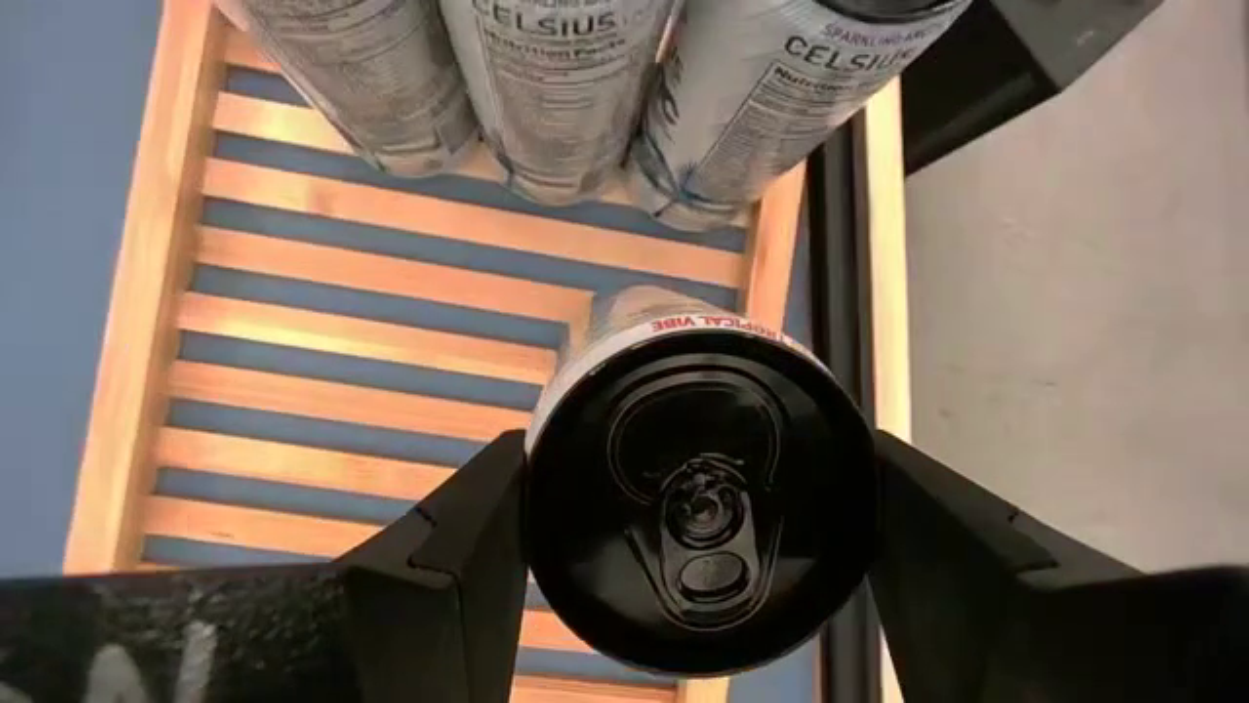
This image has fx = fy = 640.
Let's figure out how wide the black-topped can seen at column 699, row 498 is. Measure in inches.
Around 2.1 inches.

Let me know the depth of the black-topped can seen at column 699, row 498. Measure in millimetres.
Around 93 millimetres.

